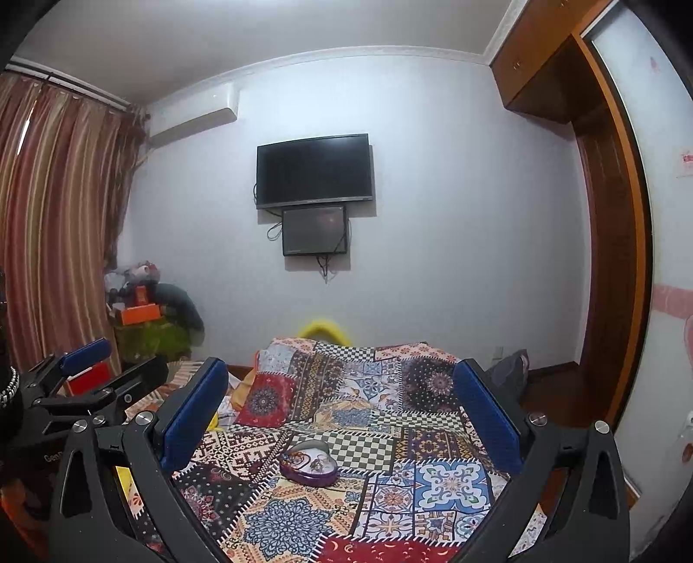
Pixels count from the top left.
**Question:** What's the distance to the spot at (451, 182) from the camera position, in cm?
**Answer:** 147.9 cm

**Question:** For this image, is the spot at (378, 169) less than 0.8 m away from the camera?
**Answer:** no

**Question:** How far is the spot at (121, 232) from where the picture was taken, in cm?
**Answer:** 171.7 cm

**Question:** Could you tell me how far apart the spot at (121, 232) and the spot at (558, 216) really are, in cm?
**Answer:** 347.3 cm

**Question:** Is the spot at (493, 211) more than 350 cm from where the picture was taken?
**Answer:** no

